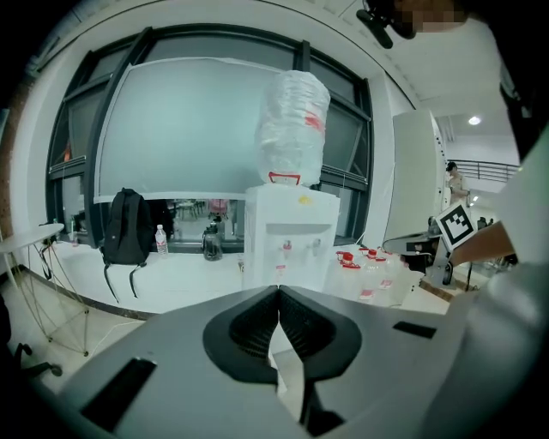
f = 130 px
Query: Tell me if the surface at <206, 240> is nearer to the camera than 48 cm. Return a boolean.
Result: false
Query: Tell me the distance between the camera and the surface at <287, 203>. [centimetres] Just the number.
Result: 35.8
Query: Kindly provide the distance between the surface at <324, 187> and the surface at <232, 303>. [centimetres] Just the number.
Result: 136.5
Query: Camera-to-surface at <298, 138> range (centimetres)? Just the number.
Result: 36.2
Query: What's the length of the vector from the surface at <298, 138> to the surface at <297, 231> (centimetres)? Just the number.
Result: 30.2
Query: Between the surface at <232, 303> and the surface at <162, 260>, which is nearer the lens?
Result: surface at <232, 303>
